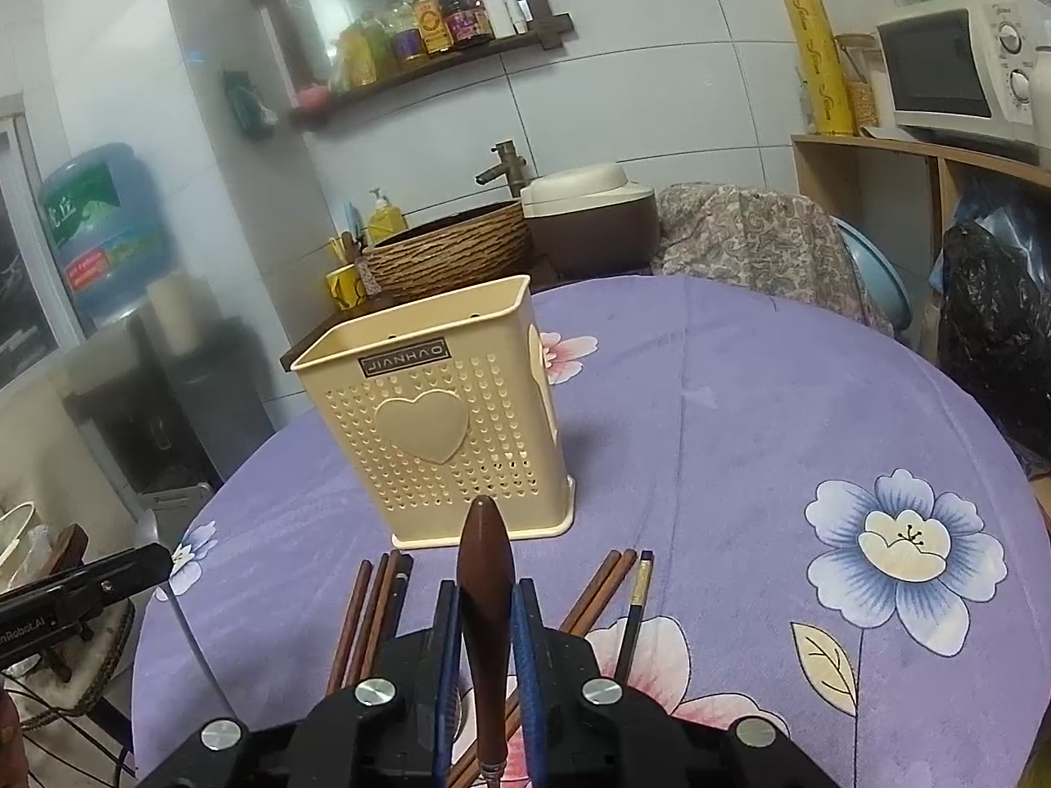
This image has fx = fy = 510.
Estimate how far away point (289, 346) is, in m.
1.084
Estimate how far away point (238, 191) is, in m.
0.907
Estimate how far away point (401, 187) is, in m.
1.195
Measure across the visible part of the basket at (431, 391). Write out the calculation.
Physical span ≈ 13.3 cm
Opposite edges: (342, 448), (551, 402)
Span in pixels = √((551 − 342)² + (448 − 402)²) = 214 px
